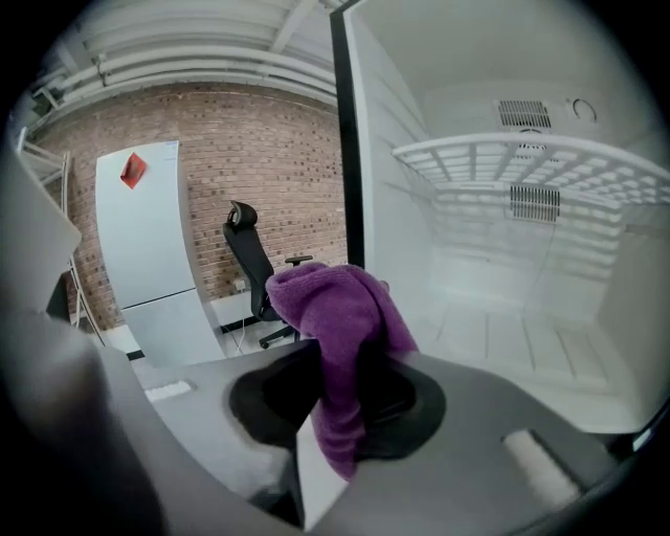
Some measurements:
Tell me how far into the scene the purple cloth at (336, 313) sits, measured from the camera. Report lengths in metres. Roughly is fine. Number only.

0.08

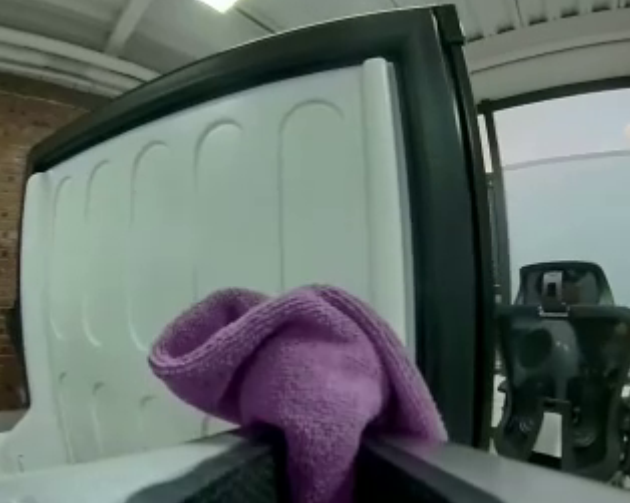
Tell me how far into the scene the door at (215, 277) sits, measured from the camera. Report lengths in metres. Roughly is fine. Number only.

0.17

